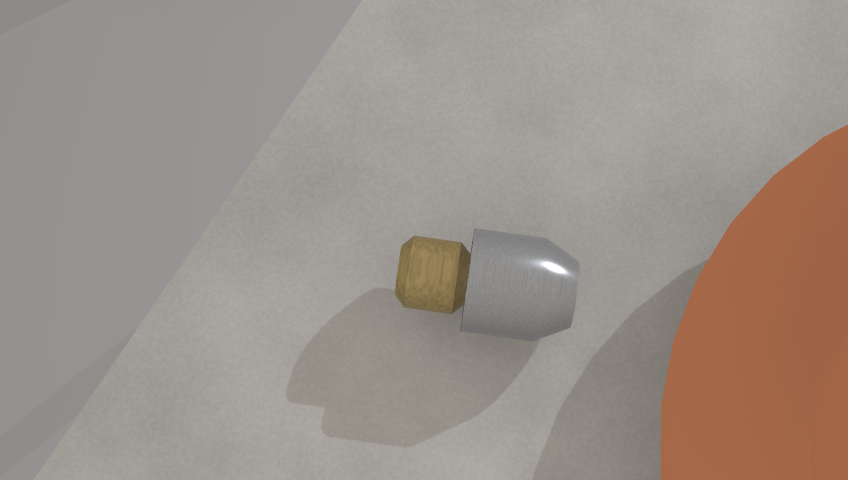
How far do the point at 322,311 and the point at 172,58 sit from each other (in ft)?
1.09

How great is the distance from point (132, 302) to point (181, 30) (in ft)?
0.39

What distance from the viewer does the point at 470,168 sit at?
0.30m

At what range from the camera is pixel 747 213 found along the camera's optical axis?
28.1cm

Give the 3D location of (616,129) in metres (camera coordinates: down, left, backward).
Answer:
(-0.024, -0.041, -0.304)

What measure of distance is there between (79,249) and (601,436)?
349 mm

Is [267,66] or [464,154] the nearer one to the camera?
[464,154]

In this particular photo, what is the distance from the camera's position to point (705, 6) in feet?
1.01

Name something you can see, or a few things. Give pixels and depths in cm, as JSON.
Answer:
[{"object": "plug", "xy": [492, 283], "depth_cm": 27.6}]

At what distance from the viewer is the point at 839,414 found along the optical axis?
0.947ft

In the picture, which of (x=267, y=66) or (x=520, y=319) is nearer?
(x=520, y=319)

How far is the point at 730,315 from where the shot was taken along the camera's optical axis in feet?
0.92

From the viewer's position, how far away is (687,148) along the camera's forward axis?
0.30 metres

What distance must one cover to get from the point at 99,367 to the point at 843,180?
0.37 metres

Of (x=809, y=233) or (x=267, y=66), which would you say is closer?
(x=809, y=233)

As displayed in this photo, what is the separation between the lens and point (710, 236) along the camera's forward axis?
300mm

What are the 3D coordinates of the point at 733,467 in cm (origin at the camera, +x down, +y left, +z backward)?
(4.4, -6.0, -27.7)

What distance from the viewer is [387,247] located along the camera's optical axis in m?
0.30
